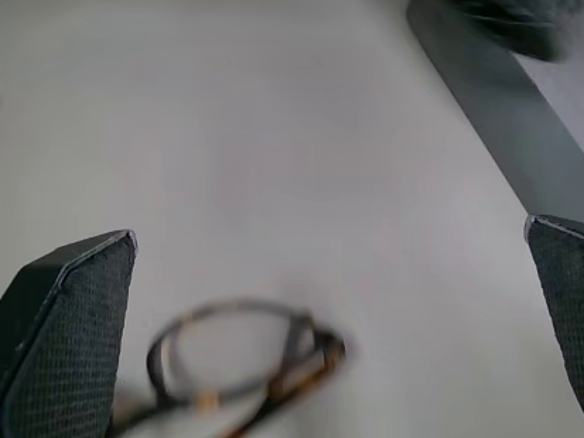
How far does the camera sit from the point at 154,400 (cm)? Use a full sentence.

In camera coordinates, the point at 154,400 has a depth of 17.1 centimetres.

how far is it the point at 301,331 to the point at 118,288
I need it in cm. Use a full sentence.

Between the point at 301,331 and the point at 118,288, the distance is 11.0 centimetres.

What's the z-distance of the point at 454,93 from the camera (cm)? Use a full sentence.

The point at 454,93 has a depth from the camera of 27.3 centimetres.

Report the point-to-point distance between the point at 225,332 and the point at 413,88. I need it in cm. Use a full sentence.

A straight line from the point at 225,332 to the point at 413,88 would be 16.4 centimetres long.

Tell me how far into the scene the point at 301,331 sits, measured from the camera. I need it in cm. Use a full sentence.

The range from the camera to the point at 301,331 is 19.3 centimetres.

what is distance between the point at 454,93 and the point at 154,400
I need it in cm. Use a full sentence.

The point at 454,93 and the point at 154,400 sit about 19.7 centimetres from each other.

